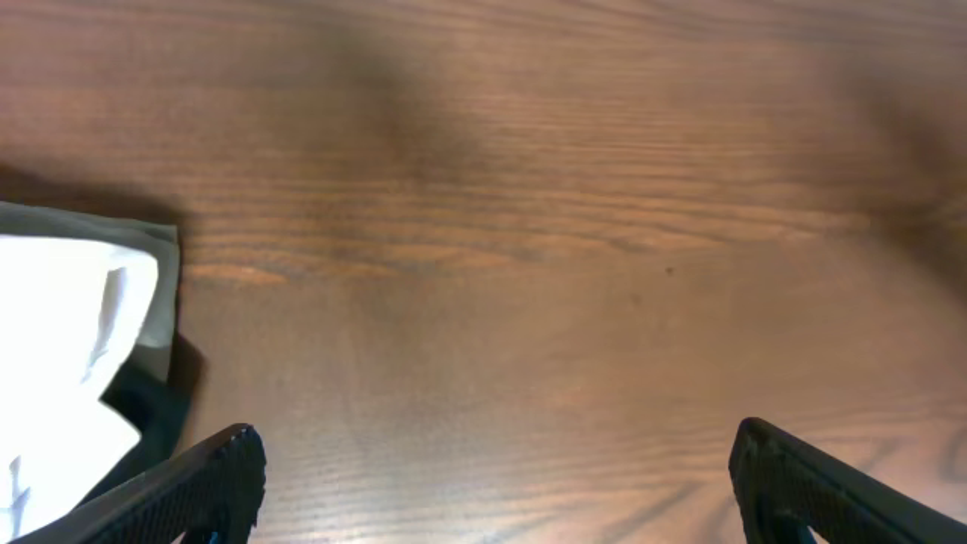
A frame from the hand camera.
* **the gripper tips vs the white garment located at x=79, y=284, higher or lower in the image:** lower
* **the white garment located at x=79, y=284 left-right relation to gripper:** left
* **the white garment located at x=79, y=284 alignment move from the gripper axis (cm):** left 18.4; down 2.9
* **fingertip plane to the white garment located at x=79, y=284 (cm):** 12.4
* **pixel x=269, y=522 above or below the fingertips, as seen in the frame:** below
